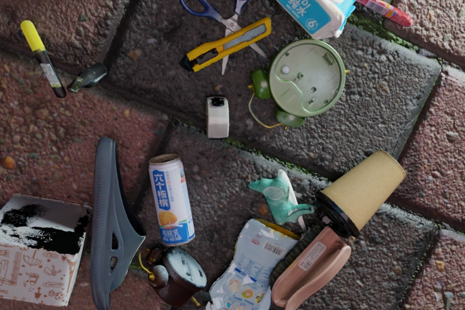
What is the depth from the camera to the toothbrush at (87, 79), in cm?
64.8
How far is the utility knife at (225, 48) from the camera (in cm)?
74.7
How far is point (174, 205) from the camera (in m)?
0.75
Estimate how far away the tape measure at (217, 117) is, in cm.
75.0
